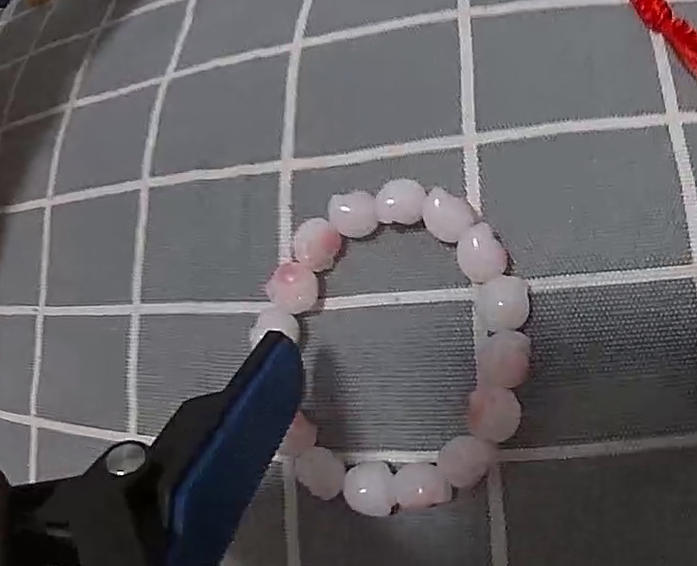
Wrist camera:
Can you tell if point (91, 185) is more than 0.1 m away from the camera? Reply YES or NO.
YES
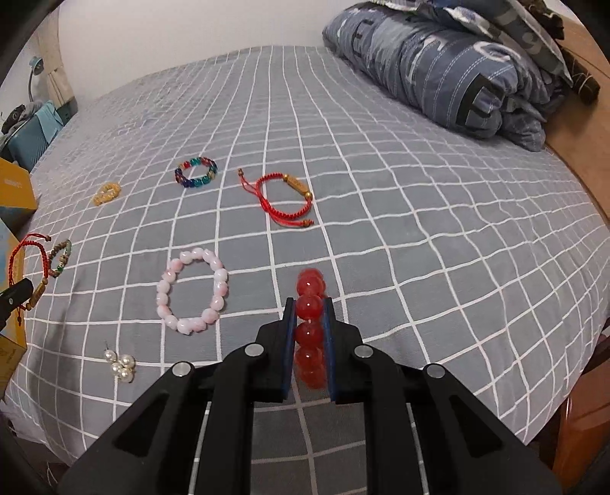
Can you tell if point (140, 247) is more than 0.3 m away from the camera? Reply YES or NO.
NO
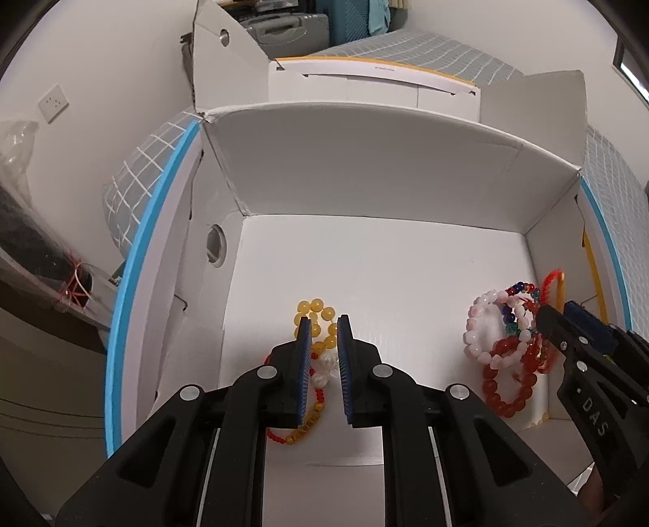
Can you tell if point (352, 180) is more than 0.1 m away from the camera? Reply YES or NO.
YES
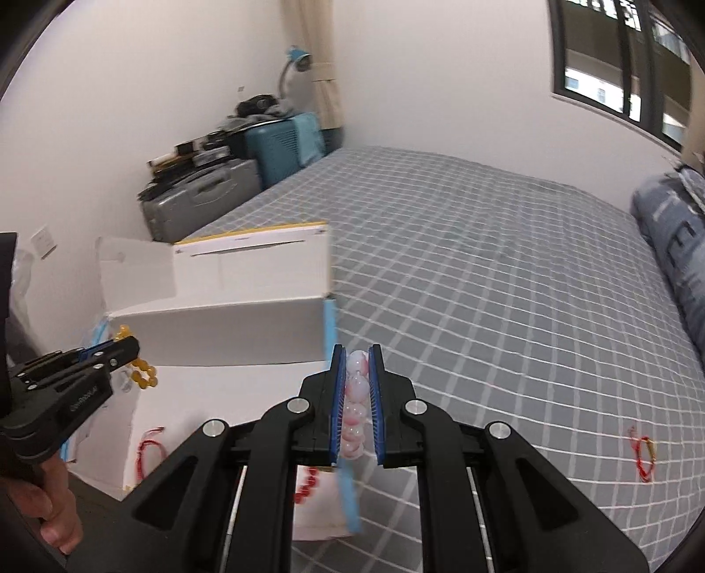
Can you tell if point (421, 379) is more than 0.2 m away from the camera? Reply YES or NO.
YES
